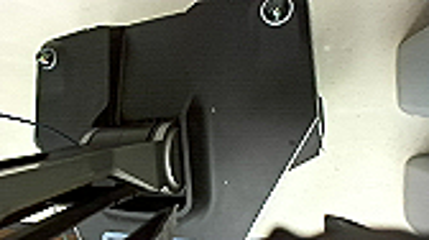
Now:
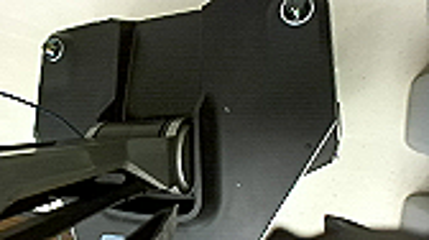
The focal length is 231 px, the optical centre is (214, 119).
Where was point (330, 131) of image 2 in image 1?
[312, 126]
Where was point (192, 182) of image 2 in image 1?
[183, 181]
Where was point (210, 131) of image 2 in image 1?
[198, 131]
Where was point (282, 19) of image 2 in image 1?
[262, 19]
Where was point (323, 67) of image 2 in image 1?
[303, 65]
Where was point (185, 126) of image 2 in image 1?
[172, 129]
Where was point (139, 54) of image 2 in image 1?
[129, 59]
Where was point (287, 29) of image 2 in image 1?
[267, 29]
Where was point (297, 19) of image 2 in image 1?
[277, 19]
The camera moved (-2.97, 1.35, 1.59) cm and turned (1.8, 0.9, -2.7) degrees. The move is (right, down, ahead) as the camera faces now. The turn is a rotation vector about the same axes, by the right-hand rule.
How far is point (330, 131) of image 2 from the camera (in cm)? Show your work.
Match in image 1: (312, 126)
Lens distortion: small
Without the rotation = (312, 126) rotated by (-1.8, -0.9, 2.7) degrees = (307, 138)
Disparity in x = 307 − 330 = -23 px
Pixels from centre = 307 − 214 = 93 px
Depth = (focal length × move right − pixels from centre × move ahead) ÷ disparity = (231 × (-2.97) − 93 × 1.59) ÷ (-23) = (-686.07 − 147.87) ÷ (-23) = -833.94 ÷ (-23) = 36.3 cm
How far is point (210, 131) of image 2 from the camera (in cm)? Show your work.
Match in image 1: (198, 131)
Lens distortion: small
Without the rotation = (198, 131) rotated by (-1.8, -0.9, 2.7) degrees = (194, 137)
Disparity in x = 194 − 210 = -16 px
Pixels from centre = 194 − 214 = -20 px
Depth = (focal length × move right − pixels from centre × move ahead) ÷ disparity = (231 × (-2.97) − (-20) × 1.59) ÷ (-16) = (-686.07 − (-31.8)) ÷ (-16) = -654.27 ÷ (-16) = 40.9 cm
